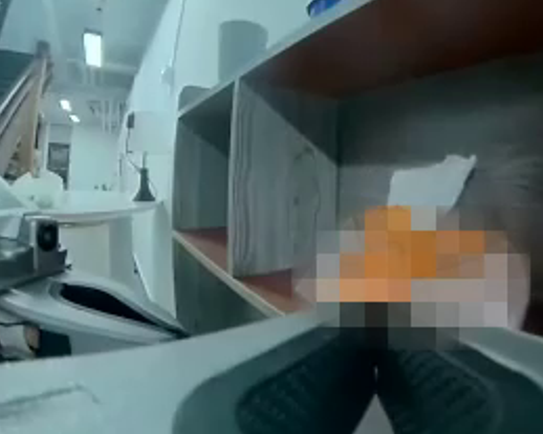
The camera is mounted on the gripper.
**Question:** what depth is the spot at pixel column 162, row 336 at
Reply in plain English.
**Answer:** The spot at pixel column 162, row 336 sits 18 cm from the camera.

**Question:** Checking: how far is the spot at pixel column 290, row 160 from my camera right now? Reply in plain English.
**Answer:** The distance between the lens and the spot at pixel column 290, row 160 is 35 cm.

**Question:** From where the camera is, is the spot at pixel column 355, row 114 the more distant one compared to the spot at pixel column 172, row 19? Yes or no?
**Answer:** No.

